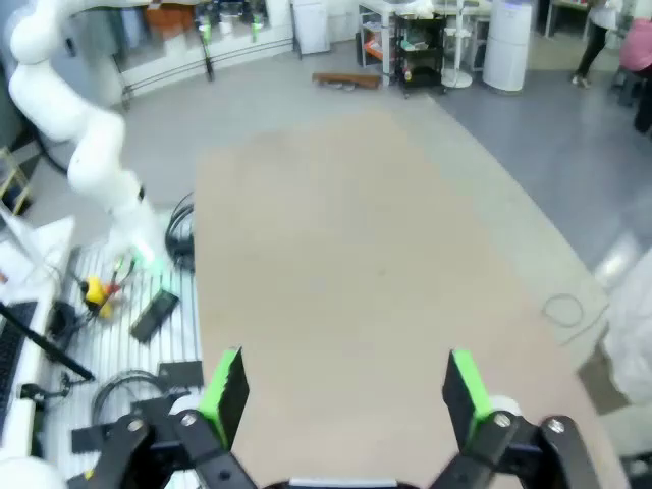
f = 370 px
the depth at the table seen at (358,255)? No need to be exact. About 0.72 m.
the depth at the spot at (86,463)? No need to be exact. About 0.59 m.
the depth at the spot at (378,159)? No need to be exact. About 0.91 m.
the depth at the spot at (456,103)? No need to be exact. About 2.82 m.
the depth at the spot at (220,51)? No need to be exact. About 3.57 m.
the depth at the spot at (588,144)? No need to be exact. About 2.40 m.
